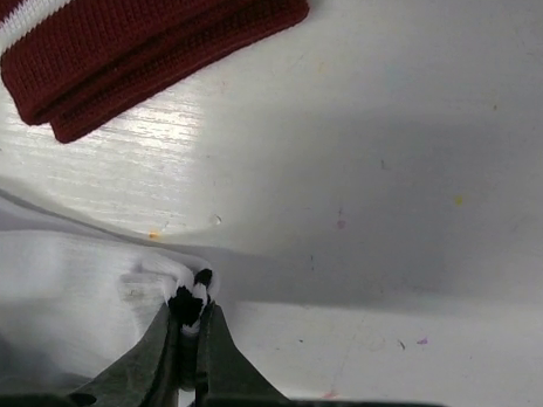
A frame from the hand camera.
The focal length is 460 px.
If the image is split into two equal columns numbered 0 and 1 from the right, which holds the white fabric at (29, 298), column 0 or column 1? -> Column 1
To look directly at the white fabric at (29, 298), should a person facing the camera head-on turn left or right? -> Right
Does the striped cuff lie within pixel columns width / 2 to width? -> No
